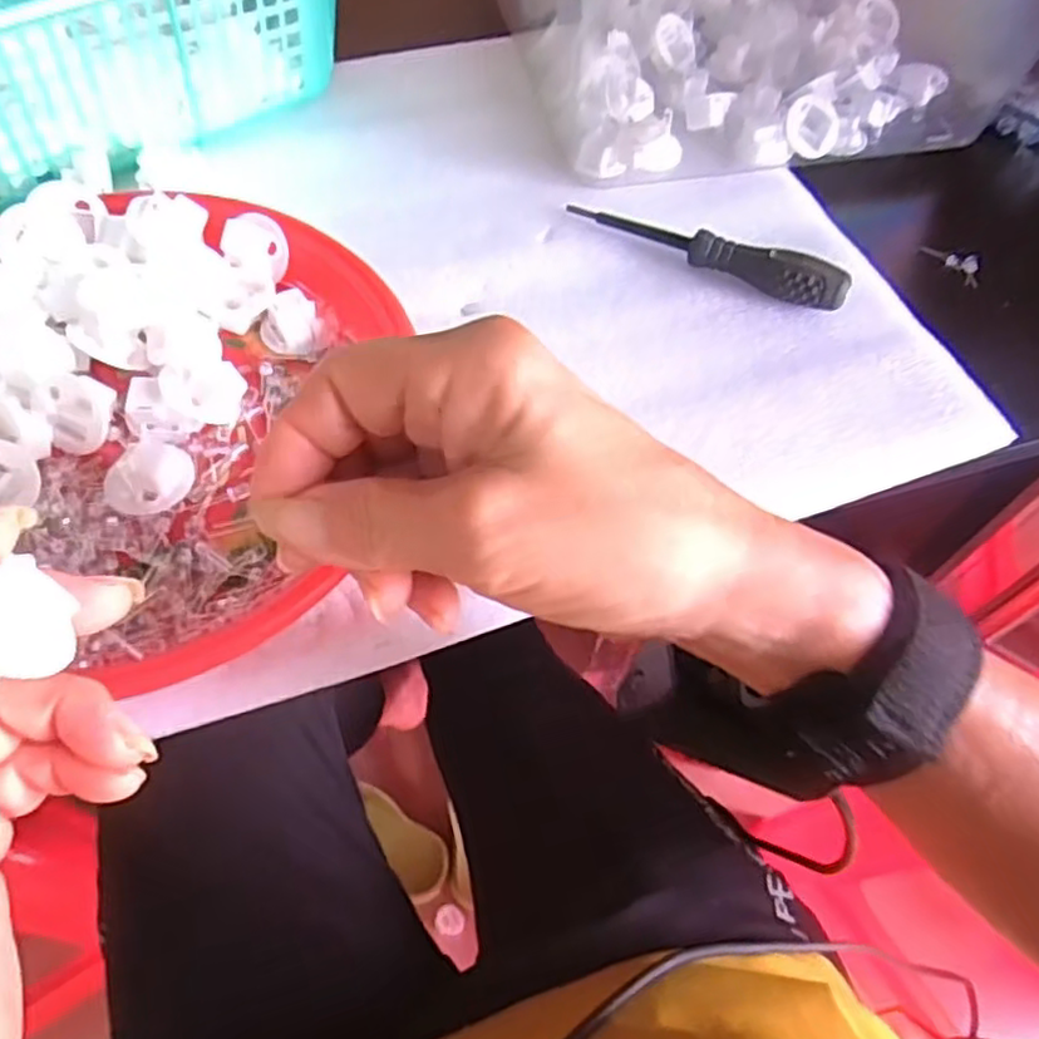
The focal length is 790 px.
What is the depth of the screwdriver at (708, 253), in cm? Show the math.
Opposite edges: (568, 211), (852, 283)
Physical span across the line of sight ≈ 14.6 cm
Apparent span = √((852 - 568)² + (283 - 211)²) = 293 px
Depth = focal length · physical span / apparent span = 790 · 14.6 / 293 = 39.4 cm
